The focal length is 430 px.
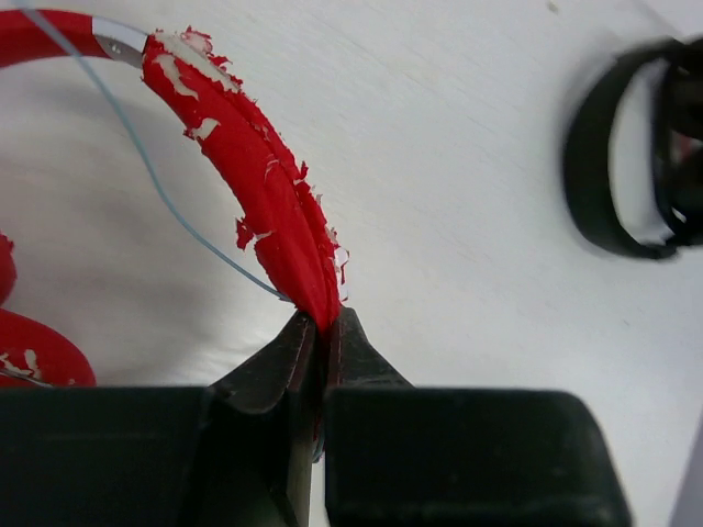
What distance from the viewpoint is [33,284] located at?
18.5 centimetres

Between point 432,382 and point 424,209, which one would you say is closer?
point 424,209

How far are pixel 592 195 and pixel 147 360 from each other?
0.987ft

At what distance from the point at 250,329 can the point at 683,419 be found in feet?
1.64

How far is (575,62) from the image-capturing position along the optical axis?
31.5 centimetres

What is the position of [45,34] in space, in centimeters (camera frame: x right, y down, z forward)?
(-8.0, -6.2, 11.4)

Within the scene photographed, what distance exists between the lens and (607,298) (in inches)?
14.67

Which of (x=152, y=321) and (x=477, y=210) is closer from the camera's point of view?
(x=152, y=321)

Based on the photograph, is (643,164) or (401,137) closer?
(401,137)

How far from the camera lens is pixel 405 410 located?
0.109ft

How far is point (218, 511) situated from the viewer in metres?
0.05

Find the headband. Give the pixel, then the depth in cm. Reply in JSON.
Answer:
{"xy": [258, 165], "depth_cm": 11.8}

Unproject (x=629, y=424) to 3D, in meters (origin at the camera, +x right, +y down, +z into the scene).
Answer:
(0.281, 0.153, 0.417)

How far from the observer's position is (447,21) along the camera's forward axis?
10.29 inches

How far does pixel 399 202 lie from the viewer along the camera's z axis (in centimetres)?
26.3

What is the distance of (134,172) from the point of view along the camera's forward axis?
0.646ft

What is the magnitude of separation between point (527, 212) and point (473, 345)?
10.5 cm

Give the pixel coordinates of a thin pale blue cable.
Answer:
(165,192)

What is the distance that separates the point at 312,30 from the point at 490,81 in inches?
5.00
